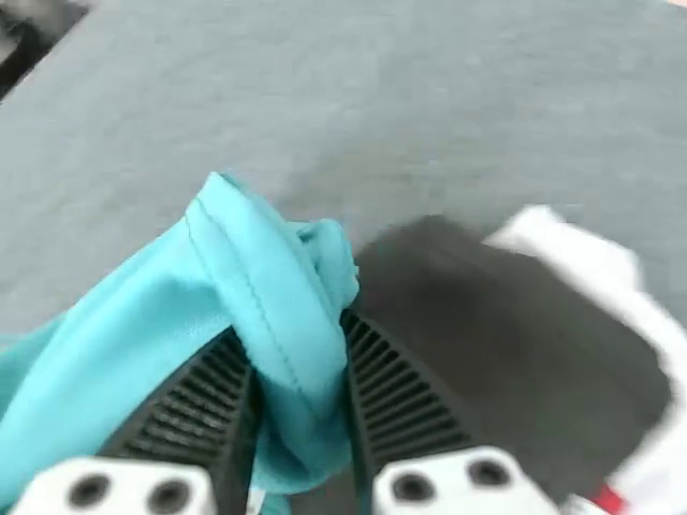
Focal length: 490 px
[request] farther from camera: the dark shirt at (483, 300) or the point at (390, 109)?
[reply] the point at (390, 109)
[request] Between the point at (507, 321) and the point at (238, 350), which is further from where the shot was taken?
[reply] the point at (507, 321)
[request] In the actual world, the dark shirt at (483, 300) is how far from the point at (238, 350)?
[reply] approximately 16.9cm
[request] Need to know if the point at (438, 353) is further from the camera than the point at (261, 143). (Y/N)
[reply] N
